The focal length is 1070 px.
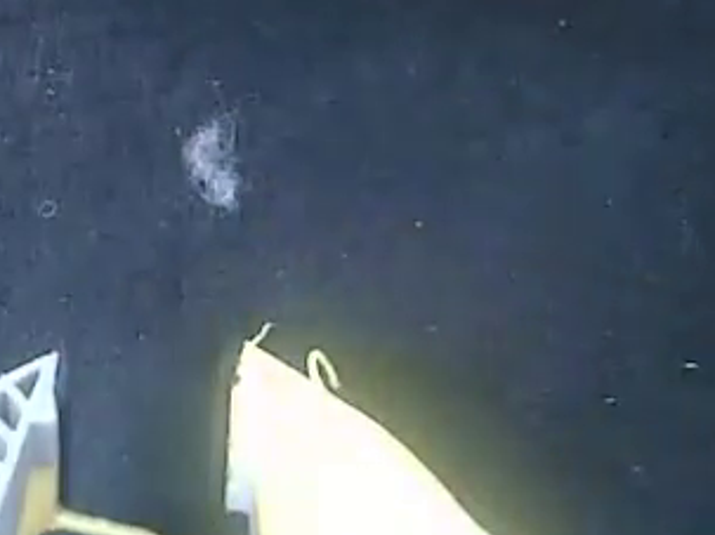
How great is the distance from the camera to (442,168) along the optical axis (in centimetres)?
19.3

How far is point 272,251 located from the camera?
185 millimetres

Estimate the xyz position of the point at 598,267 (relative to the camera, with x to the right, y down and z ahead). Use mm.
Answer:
(40, 0, 192)

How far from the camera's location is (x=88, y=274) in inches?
7.08

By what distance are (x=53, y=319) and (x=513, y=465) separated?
78mm

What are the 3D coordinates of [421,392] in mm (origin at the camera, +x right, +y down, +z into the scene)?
(10, 20, 179)

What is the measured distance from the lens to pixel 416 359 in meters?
0.18

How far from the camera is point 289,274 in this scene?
18.5 centimetres

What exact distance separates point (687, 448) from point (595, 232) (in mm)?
37

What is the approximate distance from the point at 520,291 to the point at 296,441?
83 millimetres

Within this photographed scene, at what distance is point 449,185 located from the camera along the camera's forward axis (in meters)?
0.19

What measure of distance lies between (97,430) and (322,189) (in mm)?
60

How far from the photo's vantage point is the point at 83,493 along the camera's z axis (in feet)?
0.50

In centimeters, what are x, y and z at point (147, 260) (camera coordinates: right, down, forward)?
(-3.6, -0.1, 18.2)

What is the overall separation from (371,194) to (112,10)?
0.193ft

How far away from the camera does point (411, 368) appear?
0.18 metres

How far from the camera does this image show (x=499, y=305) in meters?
0.19
